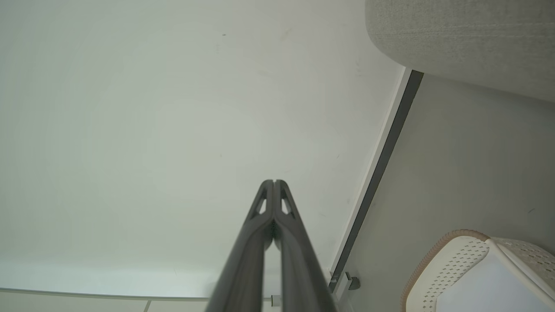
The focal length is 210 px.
<question>Distance from camera to the point at x=335, y=262 minus distance to the point at x=128, y=59: what is it? Give it in inches. Format: JSON</question>
<answer>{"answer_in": 20.0}</answer>
<question>distance from camera to the point at x=176, y=86? Give it in inches. Format: JSON</question>
<answer>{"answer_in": 23.8}</answer>
<question>The basket @ x=438, y=255 closer than the seat @ x=460, y=38? Format: JSON</question>
<answer>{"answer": false}</answer>
<question>Depth reading at the point at x=433, y=39? Give it in inches. Format: JSON</question>
<answer>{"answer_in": 8.7}</answer>
